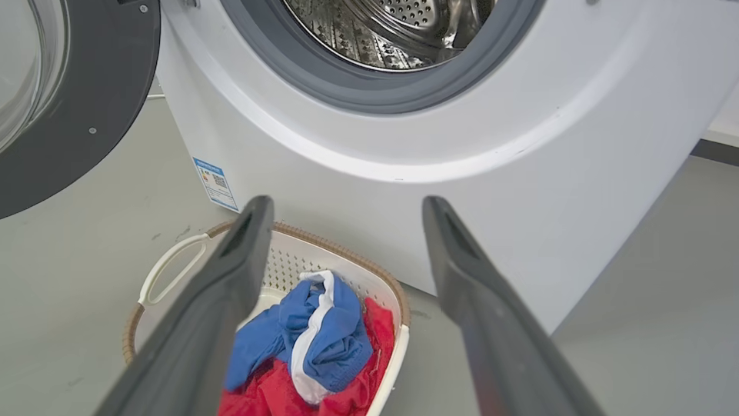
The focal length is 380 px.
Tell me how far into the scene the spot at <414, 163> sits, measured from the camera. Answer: About 17.2 in.
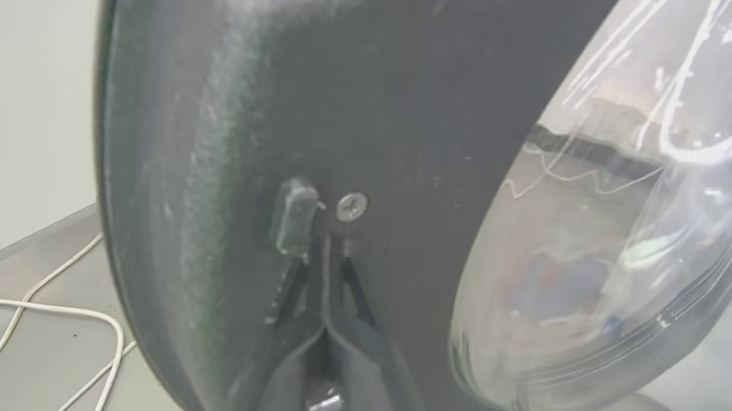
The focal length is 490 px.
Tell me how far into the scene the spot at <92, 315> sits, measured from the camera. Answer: About 28.4 in.
